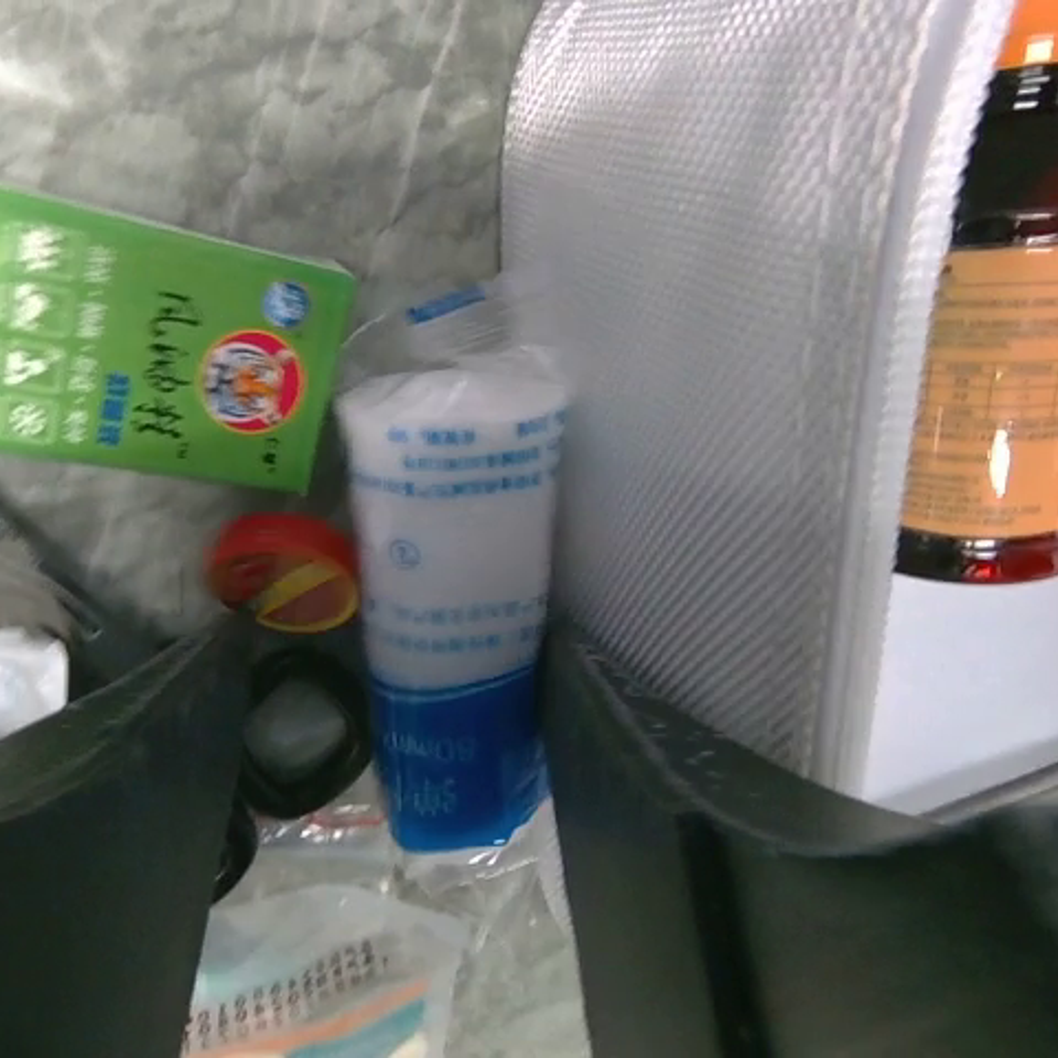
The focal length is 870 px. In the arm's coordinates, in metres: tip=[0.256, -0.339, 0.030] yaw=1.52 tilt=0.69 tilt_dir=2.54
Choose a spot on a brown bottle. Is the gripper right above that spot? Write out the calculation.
Brown bottle: pixel (1041, 263)
Where the gripper would land: (394, 637)
Gap right in the picture: about 0.091 m
Gap up in the picture: about 0.063 m
Picture right, in the arm's axes = (cos(yaw), sin(yaw)) = (cos(1.52), sin(1.52)) = (0.051, 0.999)
Picture up, in the arm's axes = (-sin(yaw), cos(yaw)) = (-0.999, 0.051)
Move = gap right * picture right + gap up * picture up = 0.091 * (0.051, 0.999) + 0.063 * (-0.999, 0.051) = (-0.058, 0.094) m
Goal = tip + move = (0.256, -0.339) + (-0.058, 0.094) = (0.198, -0.245) m
Length of the move = sqrt((-0.058)^2 + 0.094^2) = 0.110 m
Lined up (within 0.02 m)? 0.110 >= 0.02, so no
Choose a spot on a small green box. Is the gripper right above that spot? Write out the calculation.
Small green box: pixel (82, 336)
Where the gripper would land: (394, 637)
Gap right in the picture: about -0.046 m
Gap up in the picture: about 0.052 m
Picture right, in the arm's axes = (cos(yaw), sin(yaw)) = (cos(1.52), sin(1.52)) = (0.051, 0.999)
Picture up, in the arm's axes = (-sin(yaw), cos(yaw)) = (-0.999, 0.051)
Move = gap right * picture right + gap up * picture up = -0.046 * (0.051, 0.999) + 0.052 * (-0.999, 0.051) = (-0.054, -0.043) m
Goal = tip + move = (0.256, -0.339) + (-0.054, -0.043) = (0.202, -0.382) m
Length of the move = sqrt((-0.054)^2 + (-0.043)^2) = 0.069 m
Lined up (within 0.02 m)? 0.069 >= 0.02, so no
